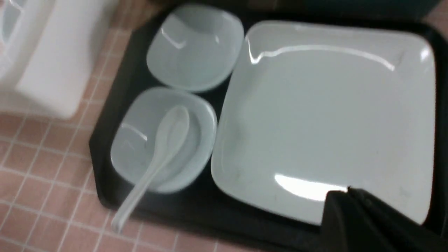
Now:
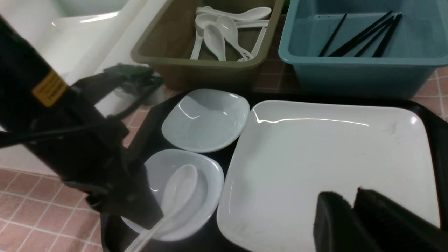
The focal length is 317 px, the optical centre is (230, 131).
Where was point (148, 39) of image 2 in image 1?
out of view
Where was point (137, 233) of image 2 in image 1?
[132, 184]
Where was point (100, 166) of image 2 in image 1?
moved
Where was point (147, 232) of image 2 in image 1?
[142, 185]
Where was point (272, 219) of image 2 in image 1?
[266, 170]
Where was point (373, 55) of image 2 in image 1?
out of view
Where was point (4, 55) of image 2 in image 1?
moved
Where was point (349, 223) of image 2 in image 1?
on the gripper
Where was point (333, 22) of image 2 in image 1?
out of view
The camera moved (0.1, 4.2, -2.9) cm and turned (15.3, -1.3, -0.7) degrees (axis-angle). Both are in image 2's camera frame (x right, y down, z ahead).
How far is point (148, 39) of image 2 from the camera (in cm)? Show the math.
Match in image 1: out of view, so can't triangulate
Depth: about 56.3 cm
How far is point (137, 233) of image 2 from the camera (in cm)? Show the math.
Match in image 1: (132, 184)
Lens distortion: small
Corrected for the turn = (132, 184) rotated by (-15.3, 1.3, 0.7) degrees = (131, 275)
Shift in y = 275 - 233 = 42 px
Pixels from centre = 275 - 131 = 144 px
Depth = (focal length * move down - pixels from centre * move ahead) / shift = (317 * 4.2 - 144 * (-2.9)) / 42 = (1331.4 - (-417.6)) / 42 = 1749 / 42 = 41.6 cm
